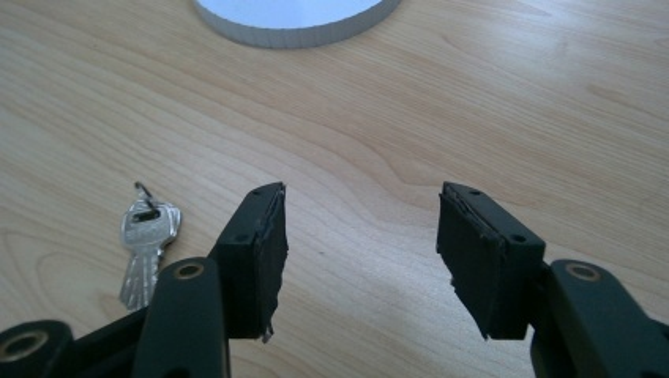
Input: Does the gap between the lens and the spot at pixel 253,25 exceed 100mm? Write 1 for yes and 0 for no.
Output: 1
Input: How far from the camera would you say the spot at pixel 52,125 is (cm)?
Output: 20.9cm
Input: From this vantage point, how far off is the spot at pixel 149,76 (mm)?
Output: 222mm
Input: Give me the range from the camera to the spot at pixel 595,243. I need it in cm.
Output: 16.2cm
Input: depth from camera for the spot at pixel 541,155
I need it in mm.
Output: 183mm
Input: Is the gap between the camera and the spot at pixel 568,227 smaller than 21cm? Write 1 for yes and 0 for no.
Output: 1
